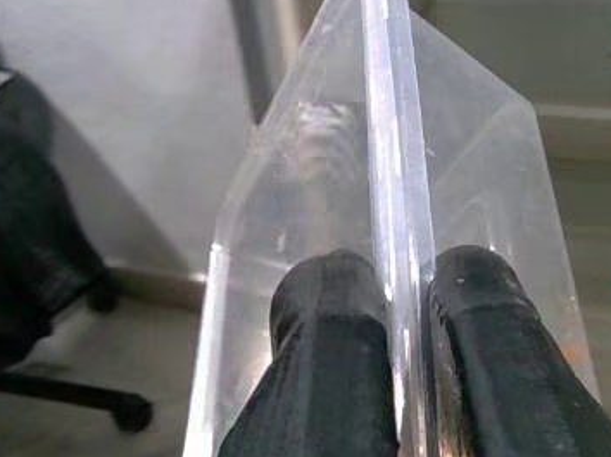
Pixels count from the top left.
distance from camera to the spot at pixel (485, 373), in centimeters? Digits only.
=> 6.5
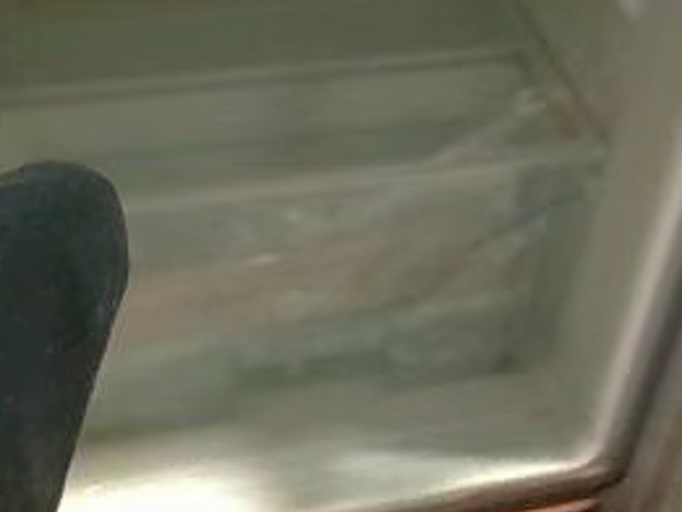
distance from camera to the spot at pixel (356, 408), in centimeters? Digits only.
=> 74.6
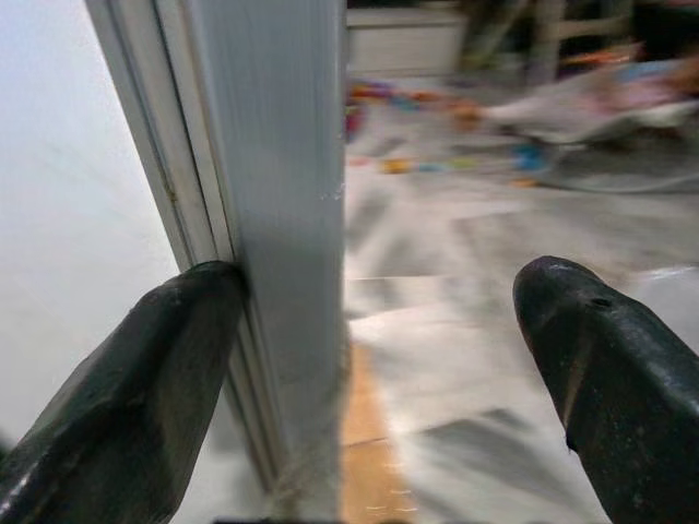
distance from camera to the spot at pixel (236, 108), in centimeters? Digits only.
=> 7.7
